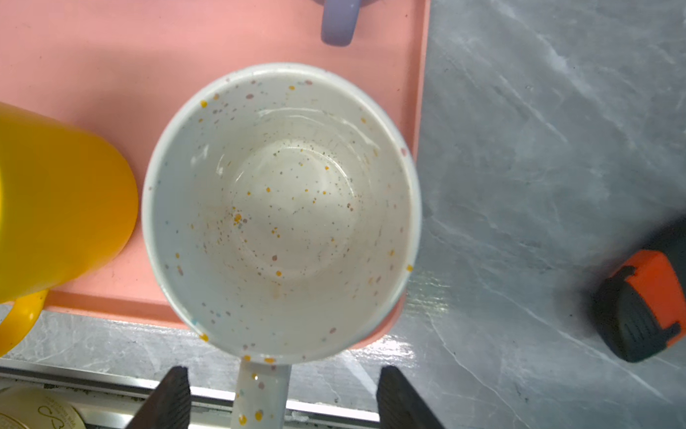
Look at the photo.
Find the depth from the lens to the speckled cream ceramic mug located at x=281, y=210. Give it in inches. Depth: 7.4 inches.
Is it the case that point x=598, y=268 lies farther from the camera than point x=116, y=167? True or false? True
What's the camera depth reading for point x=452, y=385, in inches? The camera is 8.3 inches from point x=452, y=385.
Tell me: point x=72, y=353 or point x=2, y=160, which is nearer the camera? The nearer one is point x=2, y=160.
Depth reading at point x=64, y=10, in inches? 7.0 inches.
